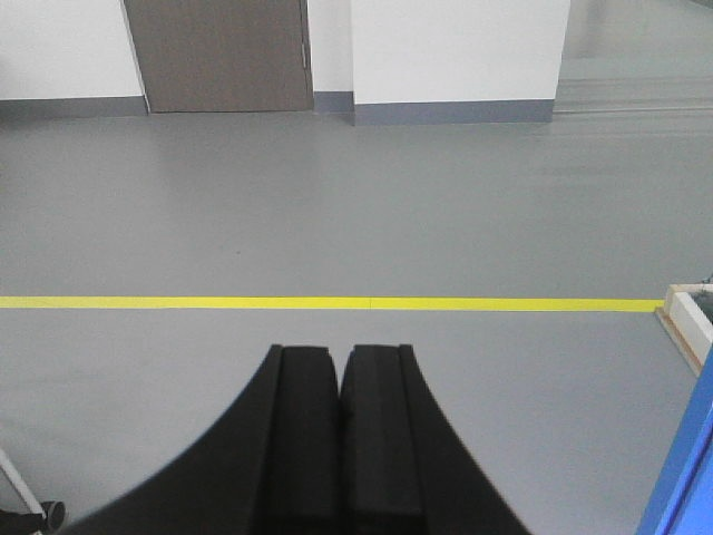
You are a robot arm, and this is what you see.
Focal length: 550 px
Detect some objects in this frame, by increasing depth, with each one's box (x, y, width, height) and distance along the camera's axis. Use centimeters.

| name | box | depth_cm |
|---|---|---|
| blue panel | [637, 351, 76, 184] | 54.3 |
| white wooden box | [656, 283, 57, 93] | 135.4 |
| brown door | [125, 0, 187, 111] | 285.0 |

